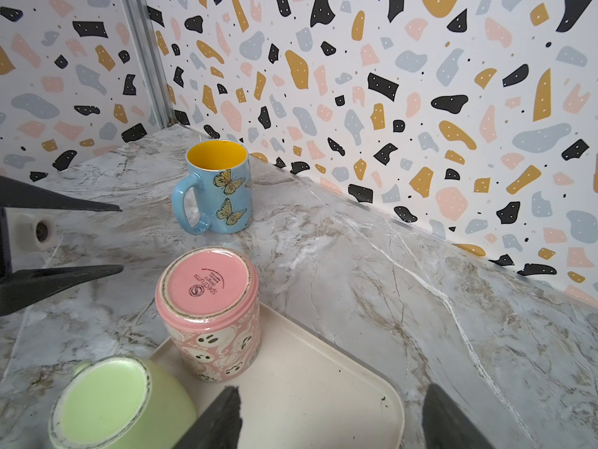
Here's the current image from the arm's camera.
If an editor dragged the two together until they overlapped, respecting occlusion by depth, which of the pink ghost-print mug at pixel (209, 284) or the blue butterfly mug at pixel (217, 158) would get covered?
The blue butterfly mug
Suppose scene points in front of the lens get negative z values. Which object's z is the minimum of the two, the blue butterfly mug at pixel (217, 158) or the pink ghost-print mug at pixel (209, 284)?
The blue butterfly mug
